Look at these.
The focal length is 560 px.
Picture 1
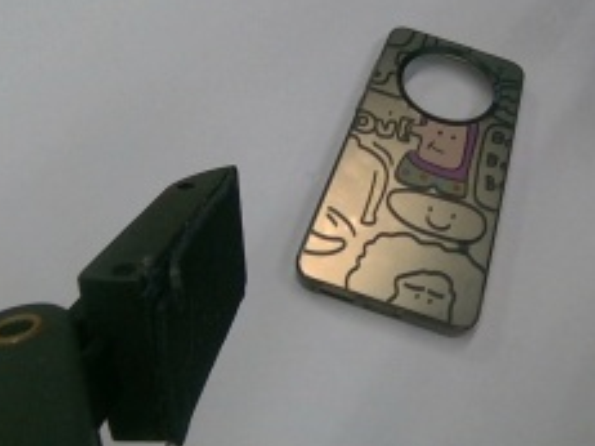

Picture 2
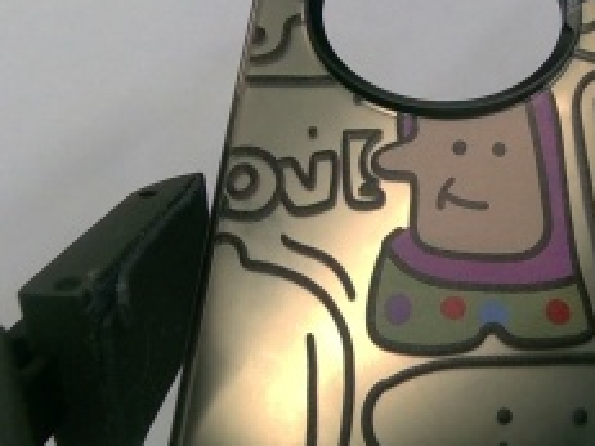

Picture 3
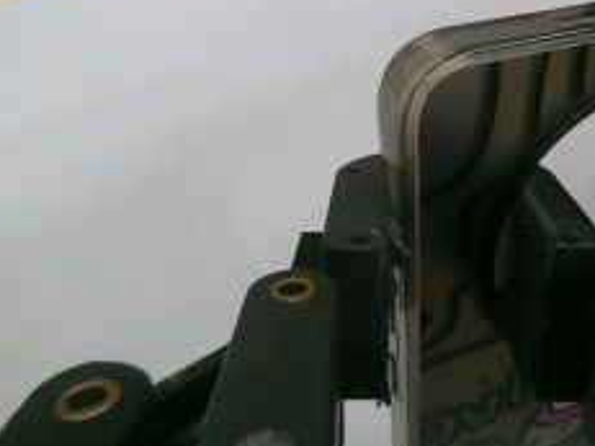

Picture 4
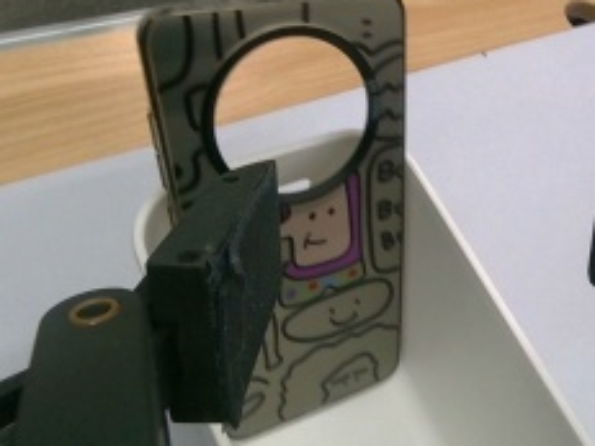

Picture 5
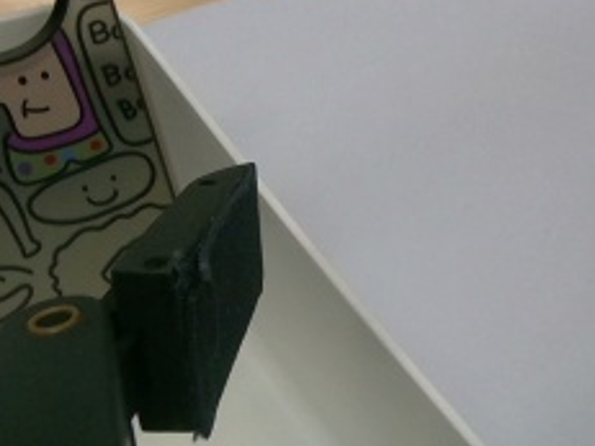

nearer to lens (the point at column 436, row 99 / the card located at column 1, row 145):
The card located at column 1, row 145.
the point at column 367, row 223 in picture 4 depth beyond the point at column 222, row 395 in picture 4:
4.8 inches.
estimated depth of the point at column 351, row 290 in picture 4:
8.4 inches.
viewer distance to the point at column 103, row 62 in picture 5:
8.3 inches.
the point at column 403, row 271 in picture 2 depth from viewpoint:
3.1 inches.
